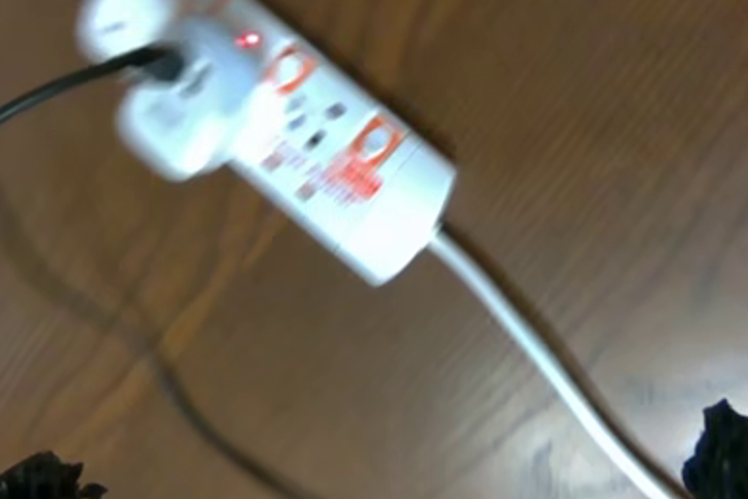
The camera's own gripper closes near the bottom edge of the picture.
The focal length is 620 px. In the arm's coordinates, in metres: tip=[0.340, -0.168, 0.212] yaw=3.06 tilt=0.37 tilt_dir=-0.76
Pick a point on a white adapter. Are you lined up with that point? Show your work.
White adapter: at (263, 112)
Going straight down, the gripper lands at: (491, 240)
Offset right in the image ≈ -0.107 m
Offset up in the image ≈ 0.060 m
Image right, in the arm's axes = (cos(yaw), sin(yaw)) = (cos(3.06), sin(3.06)) = (-0.997, 0.082)
Image up, in the arm's axes = (-sin(yaw), cos(yaw)) = (-0.082, -0.997)
Move = offset right × image right + offset up × image up = -0.107 × (-0.997, 0.082) + 0.060 × (-0.082, -0.997) = (0.102, -0.069) m
Goal = tip + move = (0.340, -0.168) + (0.102, -0.069) = (0.442, -0.237) m
Length of the move = √(0.102² + (-0.069)²) = 0.123 m
Lined up (within 0.02 m)? 0.123 ≥ 0.02, so no
